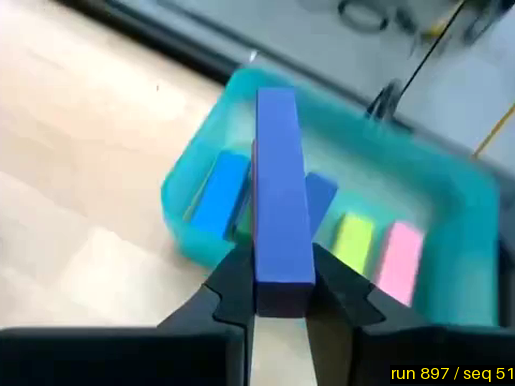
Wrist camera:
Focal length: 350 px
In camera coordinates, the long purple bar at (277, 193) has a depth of 99 millimetres.
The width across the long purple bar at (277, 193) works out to 14 millimetres.
